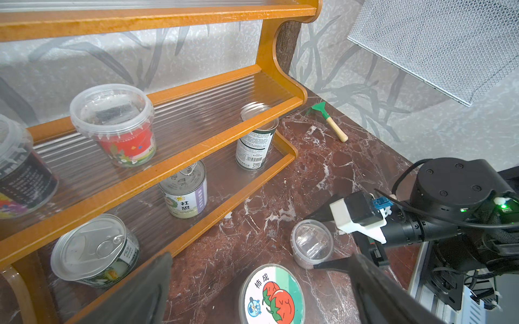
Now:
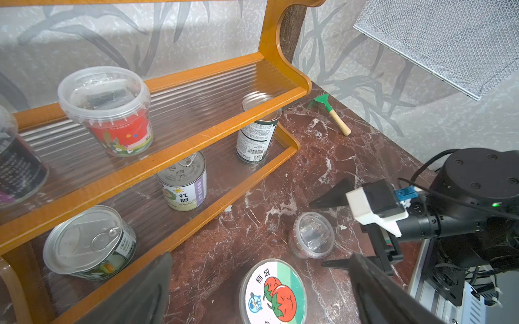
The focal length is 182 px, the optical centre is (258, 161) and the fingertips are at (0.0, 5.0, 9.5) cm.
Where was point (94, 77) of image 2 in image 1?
[102, 94]
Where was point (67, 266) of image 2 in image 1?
[73, 273]
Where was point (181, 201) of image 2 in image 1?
[182, 209]
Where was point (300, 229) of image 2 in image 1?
[297, 236]
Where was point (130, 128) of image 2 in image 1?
[135, 141]
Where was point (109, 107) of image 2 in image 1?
[116, 122]
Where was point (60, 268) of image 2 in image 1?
[67, 275]
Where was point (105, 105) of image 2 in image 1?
[112, 120]
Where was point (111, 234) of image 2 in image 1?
[115, 242]
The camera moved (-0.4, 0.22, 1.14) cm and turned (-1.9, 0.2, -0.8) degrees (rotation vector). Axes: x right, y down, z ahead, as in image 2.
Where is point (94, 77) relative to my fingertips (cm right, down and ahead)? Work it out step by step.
Match in image 1: (102, 94)
Lens distortion: small
With the camera's turn undone = (102, 94) rotated by (1.9, -0.2, 0.8) degrees = (100, 85)
Disparity in y = 85 - 77 = 8 px, too small to triangulate
Estimated depth ≈ 17.7 cm
Right of the camera ≈ -16.0 cm
Down from the camera ≈ -7.6 cm
Offset = (right, down, depth) - fingertips = (-16.0, -7.6, 17.7) - (0.0, 5.0, 9.5) = (-16.0, -12.6, 8.2) cm
Would the fingertips close on that exact spot? no
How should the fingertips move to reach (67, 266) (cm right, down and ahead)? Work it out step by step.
Match in image 1: (73, 273)
Lens distortion: small
With the camera's turn undone = (73, 273) rotated by (1.9, -0.2, 0.8) degrees = (74, 263)
Disparity in x = 74 - 67 = 7 px, too small to triangulate
Estimated depth ≈ 20.0 cm
Right of the camera ≈ -21.0 cm
Down from the camera ≈ 10.9 cm
Offset = (right, down, depth) - fingertips = (-21.0, 10.9, 20.0) - (0.0, 5.0, 9.5) = (-21.0, 5.9, 10.5) cm
Would the fingertips close on that exact spot? no
